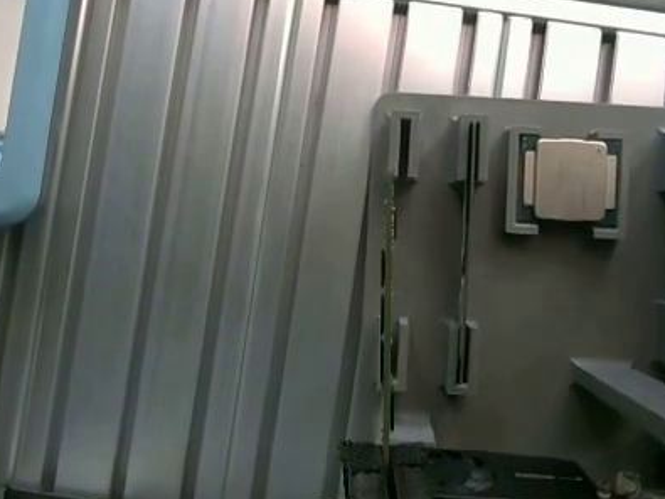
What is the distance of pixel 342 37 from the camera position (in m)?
0.373

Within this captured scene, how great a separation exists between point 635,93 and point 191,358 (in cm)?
29.2

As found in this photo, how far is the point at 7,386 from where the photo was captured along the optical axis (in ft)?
1.255

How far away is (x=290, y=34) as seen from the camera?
376mm

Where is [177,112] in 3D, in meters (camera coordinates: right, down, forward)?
(-0.088, -0.079, 0.379)

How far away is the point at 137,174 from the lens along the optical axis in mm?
379

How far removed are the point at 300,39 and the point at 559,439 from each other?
10.37 inches

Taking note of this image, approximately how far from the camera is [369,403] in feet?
1.215

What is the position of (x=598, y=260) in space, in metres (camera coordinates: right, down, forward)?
(0.145, 0.006, 0.357)

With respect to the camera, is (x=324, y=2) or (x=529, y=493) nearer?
(x=529, y=493)

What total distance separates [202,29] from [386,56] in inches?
4.20

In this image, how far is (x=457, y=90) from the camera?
1.220 feet

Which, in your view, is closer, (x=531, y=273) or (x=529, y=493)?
(x=529, y=493)

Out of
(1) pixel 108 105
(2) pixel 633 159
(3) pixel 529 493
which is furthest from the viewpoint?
(1) pixel 108 105

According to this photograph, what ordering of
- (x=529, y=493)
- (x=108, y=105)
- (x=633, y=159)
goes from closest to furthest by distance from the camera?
(x=529, y=493)
(x=633, y=159)
(x=108, y=105)

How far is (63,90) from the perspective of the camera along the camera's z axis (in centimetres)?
38.0

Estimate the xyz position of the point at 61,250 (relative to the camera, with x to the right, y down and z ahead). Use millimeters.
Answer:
(-154, 0, 381)

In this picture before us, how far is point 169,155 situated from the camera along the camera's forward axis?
379 millimetres

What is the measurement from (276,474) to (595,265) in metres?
0.210

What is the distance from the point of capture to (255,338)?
1.238 ft

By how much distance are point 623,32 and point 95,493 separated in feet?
1.301

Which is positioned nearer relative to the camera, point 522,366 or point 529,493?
point 529,493

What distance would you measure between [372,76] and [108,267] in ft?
0.606
